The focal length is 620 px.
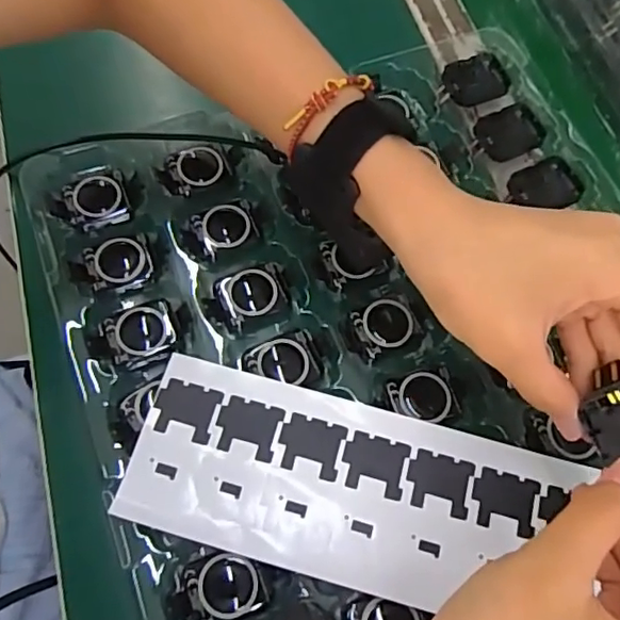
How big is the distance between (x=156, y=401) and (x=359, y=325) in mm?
118

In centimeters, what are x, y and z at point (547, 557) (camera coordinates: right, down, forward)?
(7.9, 8.3, 20.6)

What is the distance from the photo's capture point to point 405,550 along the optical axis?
292mm

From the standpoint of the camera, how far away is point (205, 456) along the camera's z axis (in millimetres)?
305

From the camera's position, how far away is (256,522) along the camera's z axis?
0.295 meters

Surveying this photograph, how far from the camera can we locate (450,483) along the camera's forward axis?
0.306 metres

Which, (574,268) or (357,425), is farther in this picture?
(357,425)

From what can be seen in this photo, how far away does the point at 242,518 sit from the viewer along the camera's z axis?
0.968 ft

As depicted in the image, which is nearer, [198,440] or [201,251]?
[198,440]

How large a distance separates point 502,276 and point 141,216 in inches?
8.56

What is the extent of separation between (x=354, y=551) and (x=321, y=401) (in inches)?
2.91

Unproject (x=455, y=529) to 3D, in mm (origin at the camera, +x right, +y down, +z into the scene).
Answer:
(70, 106, 297)

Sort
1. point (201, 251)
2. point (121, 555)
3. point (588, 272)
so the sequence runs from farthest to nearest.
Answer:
point (201, 251) → point (121, 555) → point (588, 272)

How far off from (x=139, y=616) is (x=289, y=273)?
19.3 centimetres

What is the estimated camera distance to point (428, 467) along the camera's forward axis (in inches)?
12.16

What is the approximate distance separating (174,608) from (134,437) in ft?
0.270

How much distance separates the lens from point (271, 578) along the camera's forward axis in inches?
11.99

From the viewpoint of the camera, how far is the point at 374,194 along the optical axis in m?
0.254

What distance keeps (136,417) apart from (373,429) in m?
0.121

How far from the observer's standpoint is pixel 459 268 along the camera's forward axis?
23.8 cm

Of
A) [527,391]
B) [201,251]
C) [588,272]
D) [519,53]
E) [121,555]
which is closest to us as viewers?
[588,272]

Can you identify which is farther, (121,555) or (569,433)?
(121,555)

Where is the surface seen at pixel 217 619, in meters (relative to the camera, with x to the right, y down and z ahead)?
(-0.043, 0.144, 0.287)
